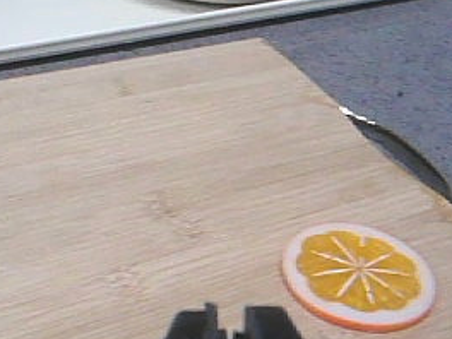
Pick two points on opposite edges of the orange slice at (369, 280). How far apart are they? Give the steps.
Real size ≈ 5.7 cm
Opposite edges: (283, 259), (433, 296)
Apparent size = √((433 − 283)² + (296 − 259)²) = 154 px
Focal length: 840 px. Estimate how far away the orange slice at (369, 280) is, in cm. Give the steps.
Depth = focal length × real size ÷ apparent size = 840 × 5.7 ÷ 154 = 31.1 cm
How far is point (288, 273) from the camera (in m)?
0.316
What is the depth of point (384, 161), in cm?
38.7
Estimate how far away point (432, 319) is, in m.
0.307
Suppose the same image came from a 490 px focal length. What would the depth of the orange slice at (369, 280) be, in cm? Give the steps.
Depth = focal length × real size ÷ apparent size = 490 × 5.7 ÷ 154 = 18.1 cm
